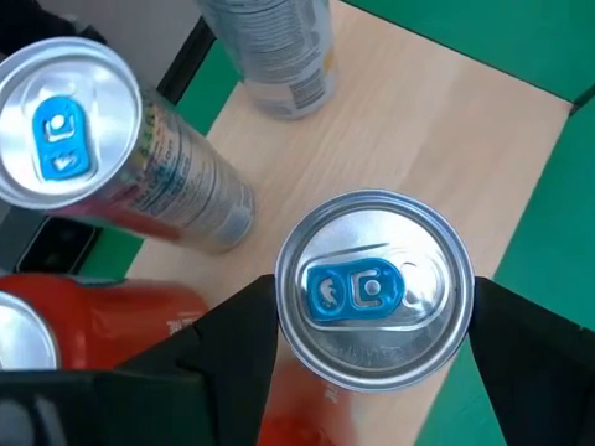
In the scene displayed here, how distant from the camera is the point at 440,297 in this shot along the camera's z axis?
10.3 centimetres

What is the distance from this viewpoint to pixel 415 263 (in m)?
0.105

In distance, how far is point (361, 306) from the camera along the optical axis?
0.104m

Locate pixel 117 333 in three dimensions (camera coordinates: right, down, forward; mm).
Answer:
(-61, 38, 141)

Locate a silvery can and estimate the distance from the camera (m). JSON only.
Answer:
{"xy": [275, 50], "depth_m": 0.183}

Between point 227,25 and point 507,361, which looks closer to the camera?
point 507,361

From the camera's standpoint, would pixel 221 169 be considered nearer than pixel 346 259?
No

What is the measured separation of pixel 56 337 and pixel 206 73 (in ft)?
0.768

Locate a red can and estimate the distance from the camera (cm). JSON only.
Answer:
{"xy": [9, 327], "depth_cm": 12.3}

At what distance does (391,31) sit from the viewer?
0.257 m

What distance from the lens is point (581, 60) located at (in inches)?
11.39

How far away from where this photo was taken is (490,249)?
23.0 cm

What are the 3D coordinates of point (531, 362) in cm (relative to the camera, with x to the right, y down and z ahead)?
(4.4, 2.6, 7.1)

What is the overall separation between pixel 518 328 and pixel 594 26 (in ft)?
1.105

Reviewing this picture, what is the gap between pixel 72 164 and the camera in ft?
0.385

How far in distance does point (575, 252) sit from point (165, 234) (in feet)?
0.880

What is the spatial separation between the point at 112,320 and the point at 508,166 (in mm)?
226

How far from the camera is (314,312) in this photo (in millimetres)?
106

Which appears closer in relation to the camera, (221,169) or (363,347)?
(363,347)
